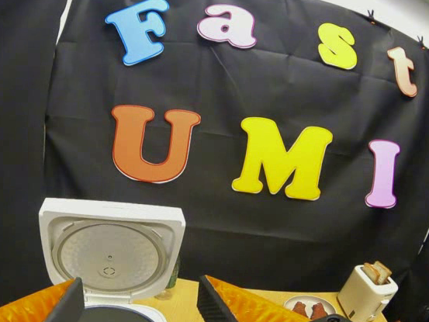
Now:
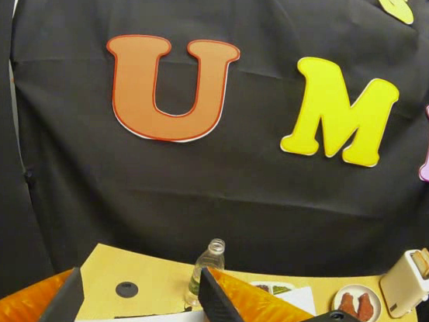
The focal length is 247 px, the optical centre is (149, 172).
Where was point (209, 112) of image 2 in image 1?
[178, 162]
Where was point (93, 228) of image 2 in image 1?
hidden
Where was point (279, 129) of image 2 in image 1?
[231, 173]
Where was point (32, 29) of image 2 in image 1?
[61, 94]
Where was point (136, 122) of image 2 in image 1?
[128, 168]
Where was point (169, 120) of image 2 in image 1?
[150, 167]
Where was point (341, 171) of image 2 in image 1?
[288, 204]
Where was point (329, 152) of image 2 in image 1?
[272, 190]
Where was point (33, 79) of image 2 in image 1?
[59, 130]
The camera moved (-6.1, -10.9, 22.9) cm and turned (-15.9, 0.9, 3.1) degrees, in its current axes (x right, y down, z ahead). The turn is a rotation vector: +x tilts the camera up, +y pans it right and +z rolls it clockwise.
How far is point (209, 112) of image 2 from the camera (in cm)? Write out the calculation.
Same point in image 1: (178, 162)
Lens distortion: too large to triangulate
Estimated depth ≈ 54.2 cm
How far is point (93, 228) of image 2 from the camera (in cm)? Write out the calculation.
Same point in image 1: hidden, so can't triangulate
Estimated depth ≈ 70.8 cm
